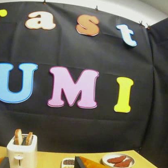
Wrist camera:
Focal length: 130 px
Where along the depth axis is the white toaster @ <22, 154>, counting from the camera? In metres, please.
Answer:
0.396
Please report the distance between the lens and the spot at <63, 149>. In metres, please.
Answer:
0.811
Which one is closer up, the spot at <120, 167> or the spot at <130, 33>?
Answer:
spot at <120, 167>
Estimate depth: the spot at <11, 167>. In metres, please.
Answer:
0.376
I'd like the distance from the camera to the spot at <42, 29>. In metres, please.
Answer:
0.895
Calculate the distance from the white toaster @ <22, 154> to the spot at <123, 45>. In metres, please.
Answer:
1.142
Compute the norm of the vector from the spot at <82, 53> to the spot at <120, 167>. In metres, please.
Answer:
0.859
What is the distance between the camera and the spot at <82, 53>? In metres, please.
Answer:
0.960
